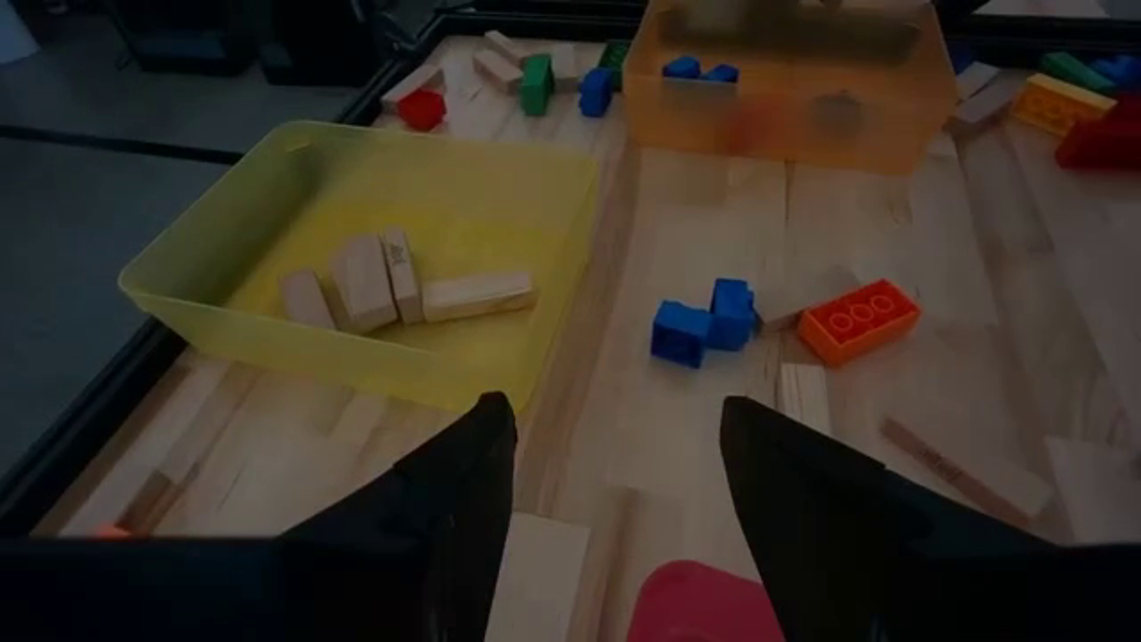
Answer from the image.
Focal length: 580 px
For someone opposite the camera, to bring the wooden block at (485, 293) closer to the green brick at (1063, 65), should I say move it to your right or left? left
If the photo were mistakenly rotated 180 degrees and then flipped top-to-bottom, which side of centre would the green brick at (1063, 65) be on, left or right? left
